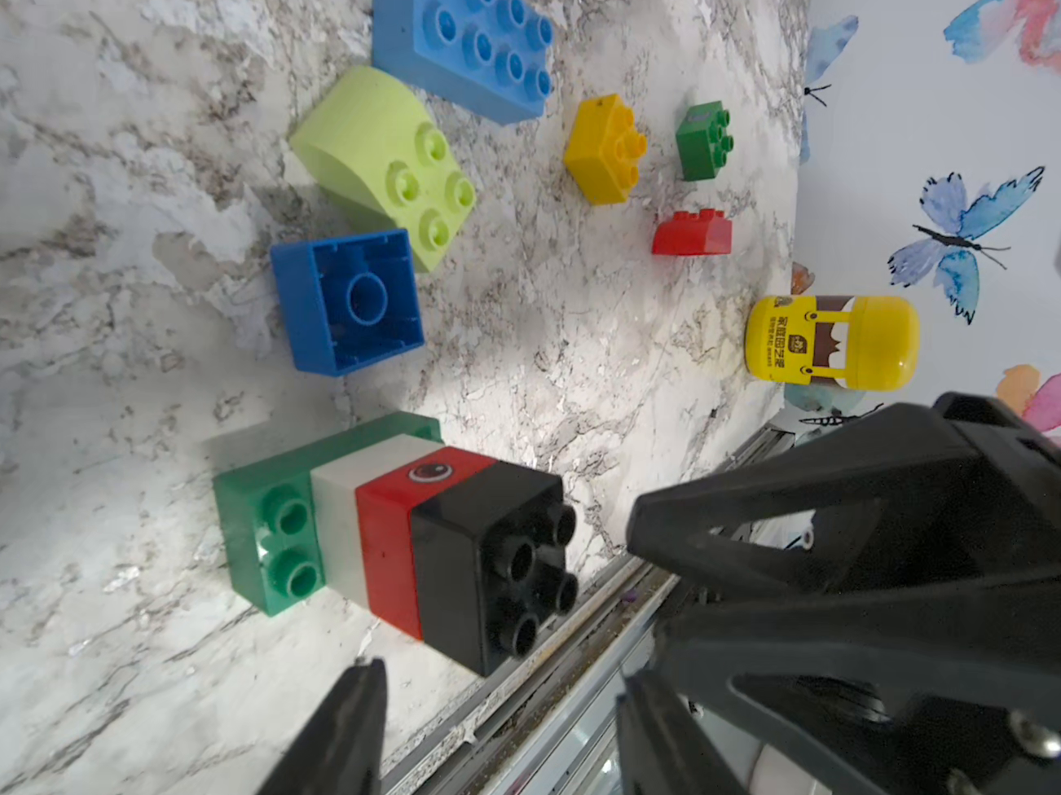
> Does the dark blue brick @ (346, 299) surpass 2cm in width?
Yep.
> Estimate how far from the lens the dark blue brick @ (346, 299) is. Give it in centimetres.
14.5
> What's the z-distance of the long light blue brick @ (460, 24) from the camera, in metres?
0.165
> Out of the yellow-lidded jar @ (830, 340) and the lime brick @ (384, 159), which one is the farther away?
yellow-lidded jar
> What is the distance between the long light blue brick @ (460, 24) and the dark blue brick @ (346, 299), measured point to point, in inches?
3.4
